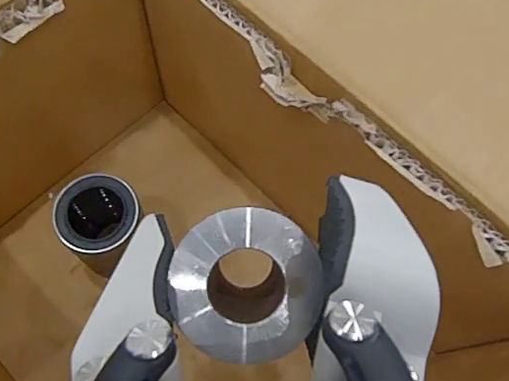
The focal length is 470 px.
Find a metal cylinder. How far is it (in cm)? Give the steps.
Position in the image: (96, 211)
Endpoints: (73, 252), (117, 178)
Span in the image = sqrt((117 - 73)^2 + (252 - 178)^2) = 86 px
True span ≈ 5.0 cm
Depth = focal length * true span / span in the image = 470 * 5.0 / 86 = 27.3 cm
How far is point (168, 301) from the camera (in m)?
0.107
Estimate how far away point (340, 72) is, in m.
0.213
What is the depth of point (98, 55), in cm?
29.4
